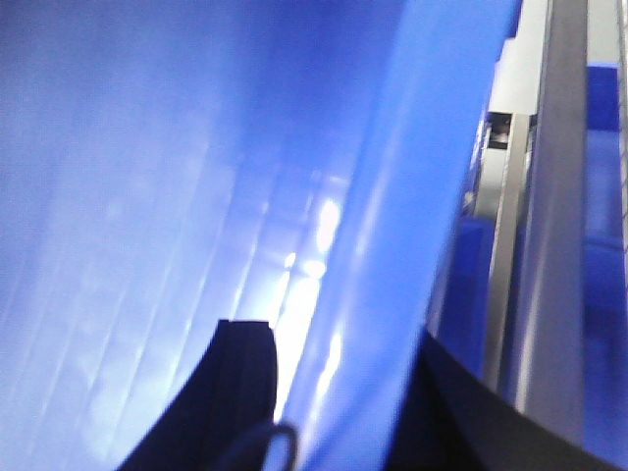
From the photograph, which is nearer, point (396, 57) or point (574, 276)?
point (396, 57)

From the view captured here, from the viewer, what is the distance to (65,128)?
0.894ft

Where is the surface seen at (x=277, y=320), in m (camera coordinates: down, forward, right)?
(0.050, 0.238, -0.018)

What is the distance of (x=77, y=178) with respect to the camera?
26.7 centimetres

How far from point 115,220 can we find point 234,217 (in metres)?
0.07

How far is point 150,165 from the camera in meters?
0.26

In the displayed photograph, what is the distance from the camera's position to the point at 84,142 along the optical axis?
0.27m

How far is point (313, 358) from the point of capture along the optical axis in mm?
79

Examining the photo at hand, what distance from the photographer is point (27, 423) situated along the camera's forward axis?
0.825ft

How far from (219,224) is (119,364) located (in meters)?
0.09

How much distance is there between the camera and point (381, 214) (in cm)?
8.3

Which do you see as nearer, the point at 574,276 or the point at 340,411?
the point at 340,411

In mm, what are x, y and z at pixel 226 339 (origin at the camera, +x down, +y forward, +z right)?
(25, 100, -18)

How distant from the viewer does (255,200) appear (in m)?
0.25

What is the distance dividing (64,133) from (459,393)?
10.31 inches

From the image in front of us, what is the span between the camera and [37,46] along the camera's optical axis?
0.925 ft

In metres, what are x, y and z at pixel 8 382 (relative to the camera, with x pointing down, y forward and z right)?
(0.086, 0.258, -0.161)

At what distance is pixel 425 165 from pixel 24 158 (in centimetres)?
26.4

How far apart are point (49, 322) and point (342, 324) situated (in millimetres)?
235

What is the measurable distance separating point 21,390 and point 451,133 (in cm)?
26.8
